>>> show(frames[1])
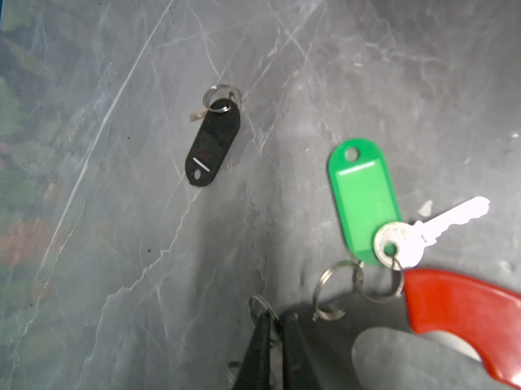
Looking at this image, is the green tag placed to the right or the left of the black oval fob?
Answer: Right.
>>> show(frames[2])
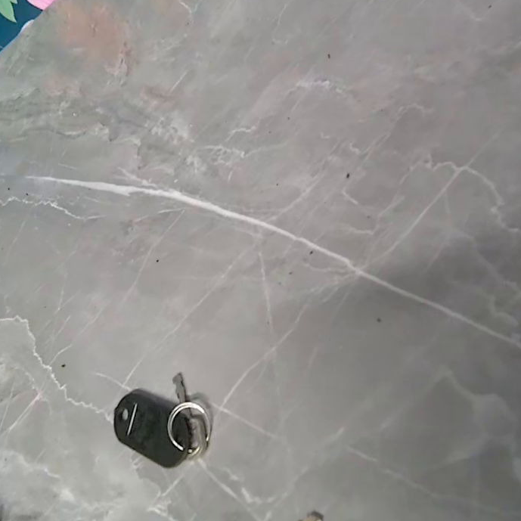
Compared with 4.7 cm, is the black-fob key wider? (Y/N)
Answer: N.
